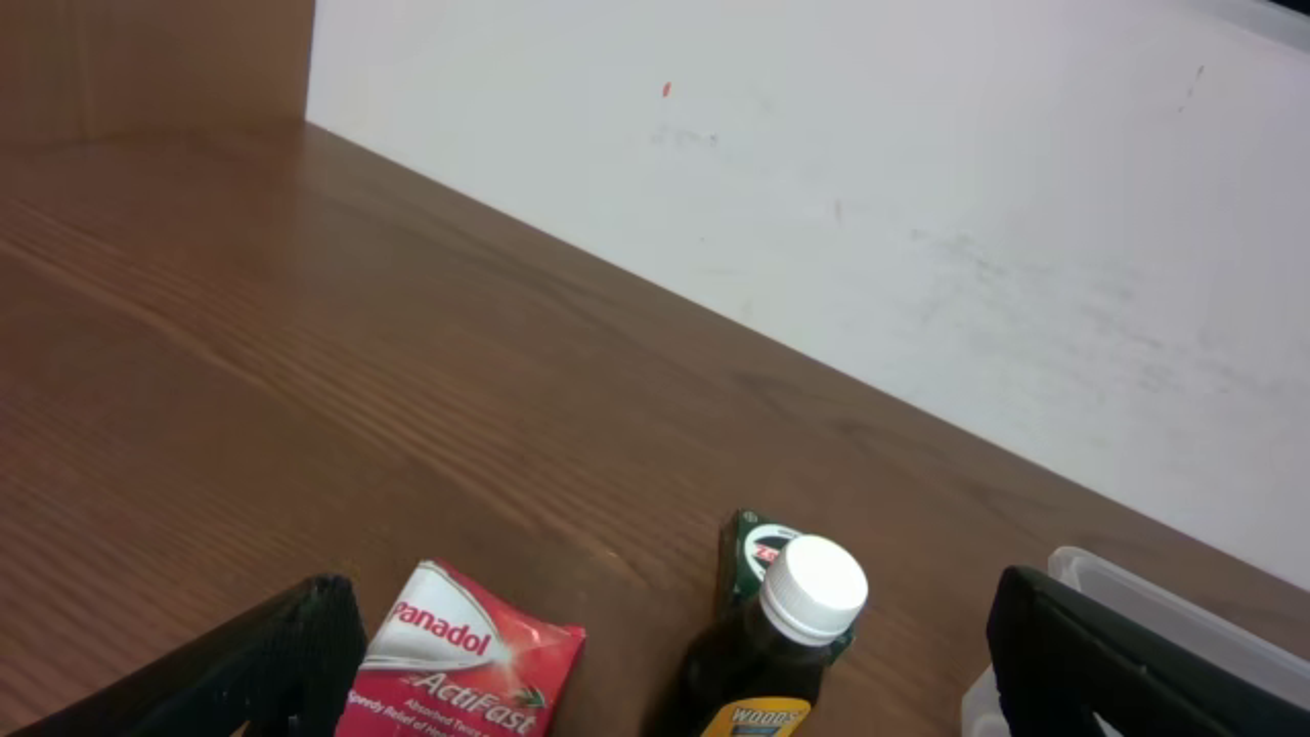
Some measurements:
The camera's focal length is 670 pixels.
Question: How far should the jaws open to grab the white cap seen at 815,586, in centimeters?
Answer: Probably around 2.9 centimeters.

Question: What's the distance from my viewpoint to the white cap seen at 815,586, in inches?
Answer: Approximately 8.0 inches.

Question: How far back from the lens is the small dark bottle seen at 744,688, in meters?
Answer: About 0.217 meters from the camera.

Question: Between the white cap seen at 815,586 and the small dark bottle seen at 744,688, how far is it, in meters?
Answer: They're about 0.045 meters apart.

